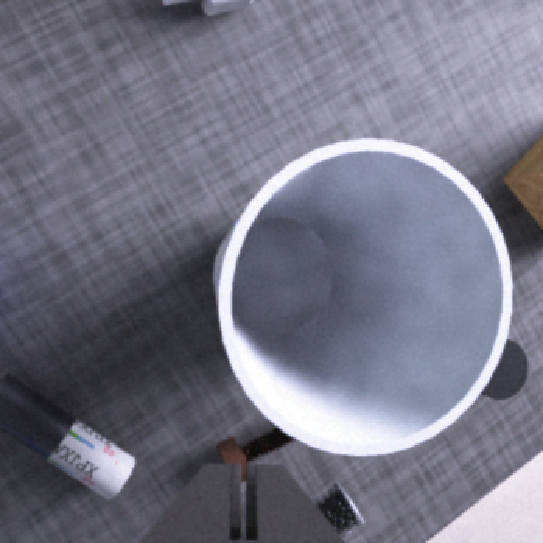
- the cup left-right relation to gripper: Right.
- end effector to the cup axial: 8.7 centimeters.
- end effector advance needed to reach the cap: 10.7 centimeters.
